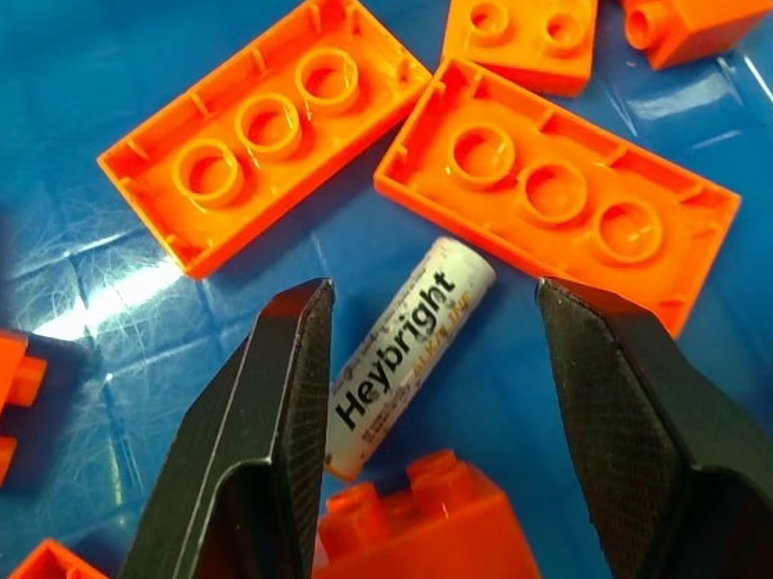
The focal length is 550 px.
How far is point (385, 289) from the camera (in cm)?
11.8
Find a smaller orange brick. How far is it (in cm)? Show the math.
Position in the image: (421, 524)
Opposite edges: (326, 514), (515, 514)
Span in the image = 515 - 326 = 189 px
Physical span ~ 3.2 cm
Depth = focal length * physical span / span in the image = 550 * 3.2 / 189 = 9.3 cm
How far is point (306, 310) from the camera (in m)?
0.089
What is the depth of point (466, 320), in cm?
11.5
